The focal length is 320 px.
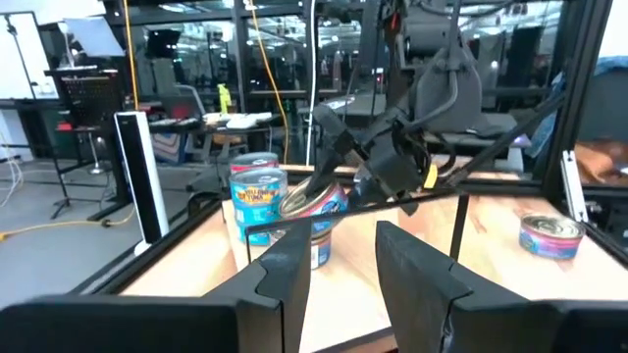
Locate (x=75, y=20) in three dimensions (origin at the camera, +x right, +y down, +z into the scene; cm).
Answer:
(-262.8, -174.1, 342.2)

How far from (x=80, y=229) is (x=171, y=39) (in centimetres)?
249.9

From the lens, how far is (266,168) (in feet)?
1.647

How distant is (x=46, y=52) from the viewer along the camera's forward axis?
358.2cm

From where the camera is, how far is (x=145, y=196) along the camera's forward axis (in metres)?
2.033

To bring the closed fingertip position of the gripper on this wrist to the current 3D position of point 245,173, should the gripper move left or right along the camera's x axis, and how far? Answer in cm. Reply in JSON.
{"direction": "left", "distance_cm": 11.8}

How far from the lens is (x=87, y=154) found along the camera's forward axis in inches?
145.82

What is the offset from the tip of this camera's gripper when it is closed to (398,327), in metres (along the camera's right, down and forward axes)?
(0.013, 0.022, -0.020)

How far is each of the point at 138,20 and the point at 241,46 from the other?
4.633 feet

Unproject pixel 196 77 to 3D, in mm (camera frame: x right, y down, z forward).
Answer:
(-1482, -1261, 3908)

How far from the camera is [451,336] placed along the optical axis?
2.44 inches

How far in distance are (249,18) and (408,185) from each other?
12.175ft

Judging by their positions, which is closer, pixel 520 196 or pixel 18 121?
pixel 520 196

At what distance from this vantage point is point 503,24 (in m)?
3.248

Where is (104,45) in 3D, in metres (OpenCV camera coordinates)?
(-2.338, -1.482, 3.466)

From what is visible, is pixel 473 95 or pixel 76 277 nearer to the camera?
pixel 473 95

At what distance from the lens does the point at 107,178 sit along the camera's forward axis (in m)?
3.481

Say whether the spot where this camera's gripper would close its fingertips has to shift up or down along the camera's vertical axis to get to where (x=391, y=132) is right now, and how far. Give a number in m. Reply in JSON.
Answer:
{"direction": "up", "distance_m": 0.072}

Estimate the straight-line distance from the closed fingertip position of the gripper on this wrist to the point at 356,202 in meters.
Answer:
0.304

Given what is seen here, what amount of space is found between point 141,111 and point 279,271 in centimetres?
217.6

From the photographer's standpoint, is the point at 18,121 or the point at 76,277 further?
the point at 18,121

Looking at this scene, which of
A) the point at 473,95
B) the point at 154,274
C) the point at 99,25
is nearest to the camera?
the point at 473,95

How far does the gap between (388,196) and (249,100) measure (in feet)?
10.655

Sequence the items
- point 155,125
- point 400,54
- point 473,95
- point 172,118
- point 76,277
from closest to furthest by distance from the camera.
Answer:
point 473,95, point 400,54, point 76,277, point 155,125, point 172,118

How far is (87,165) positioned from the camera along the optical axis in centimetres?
367.1

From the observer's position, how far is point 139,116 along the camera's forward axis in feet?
6.156

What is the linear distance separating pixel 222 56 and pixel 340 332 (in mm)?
3986
